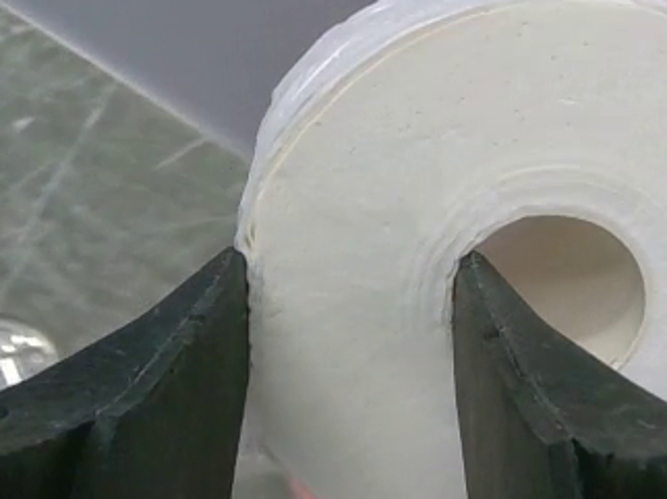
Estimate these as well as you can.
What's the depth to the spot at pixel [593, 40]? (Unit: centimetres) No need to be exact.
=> Approximately 12 centimetres
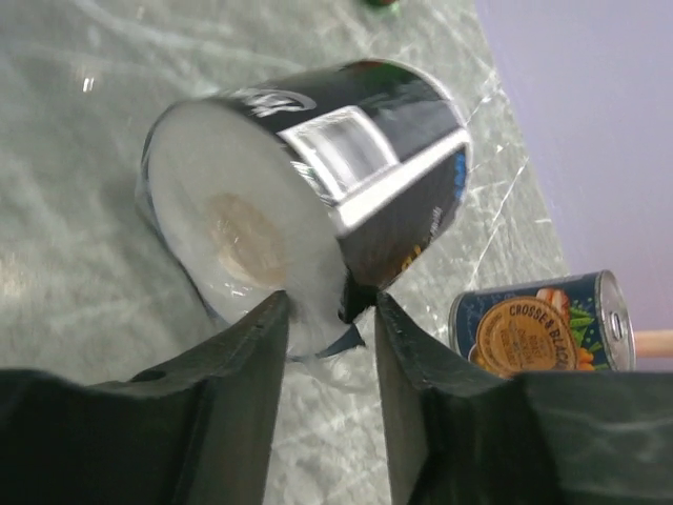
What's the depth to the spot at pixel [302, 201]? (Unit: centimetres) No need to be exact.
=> Approximately 12 centimetres
